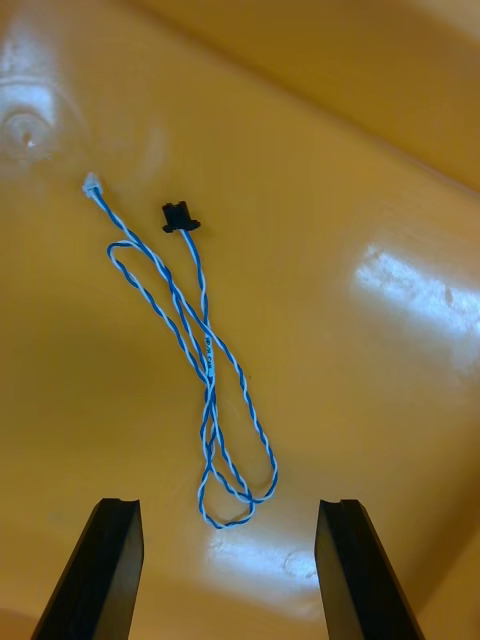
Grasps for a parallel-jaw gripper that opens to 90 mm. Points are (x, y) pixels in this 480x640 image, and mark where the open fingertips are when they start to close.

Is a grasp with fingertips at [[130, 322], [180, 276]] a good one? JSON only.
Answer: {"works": true}

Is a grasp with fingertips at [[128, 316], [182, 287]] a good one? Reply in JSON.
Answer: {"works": true}

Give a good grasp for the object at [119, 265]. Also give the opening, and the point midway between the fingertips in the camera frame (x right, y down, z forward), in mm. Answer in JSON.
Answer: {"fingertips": [[129, 319], [183, 283]], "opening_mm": 26, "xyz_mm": [-29, -7, 154]}

